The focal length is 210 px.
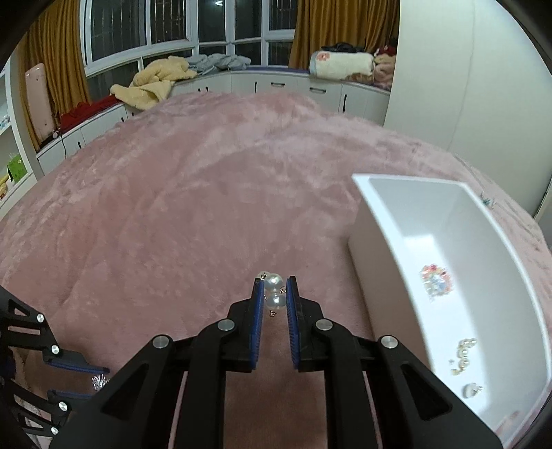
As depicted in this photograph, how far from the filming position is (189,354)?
67mm

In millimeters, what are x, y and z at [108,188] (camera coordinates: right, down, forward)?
(-272, -67, 262)

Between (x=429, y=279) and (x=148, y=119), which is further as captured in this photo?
(x=148, y=119)

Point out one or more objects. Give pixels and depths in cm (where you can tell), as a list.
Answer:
- pink plush blanket [207,207]: 26.1 cm
- pearl earring [274,291]: 12.5 cm
- open box [458,276]

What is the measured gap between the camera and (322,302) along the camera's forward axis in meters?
0.20

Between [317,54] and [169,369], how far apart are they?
1.71m

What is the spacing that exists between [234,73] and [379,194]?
201.0 centimetres

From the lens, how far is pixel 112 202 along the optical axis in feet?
0.82

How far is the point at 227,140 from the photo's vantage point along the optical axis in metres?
0.38

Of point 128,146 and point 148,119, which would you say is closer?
point 128,146

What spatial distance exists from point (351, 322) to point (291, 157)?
0.27m

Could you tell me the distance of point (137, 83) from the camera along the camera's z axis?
1.03 metres

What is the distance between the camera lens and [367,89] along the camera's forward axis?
1088 millimetres

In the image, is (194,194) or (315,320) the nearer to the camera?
(315,320)

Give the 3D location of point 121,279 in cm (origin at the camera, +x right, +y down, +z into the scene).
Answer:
(-17.4, 5.6, 18.9)

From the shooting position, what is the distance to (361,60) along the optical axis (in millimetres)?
982

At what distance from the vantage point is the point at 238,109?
43.9 centimetres

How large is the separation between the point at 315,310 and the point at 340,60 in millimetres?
1560
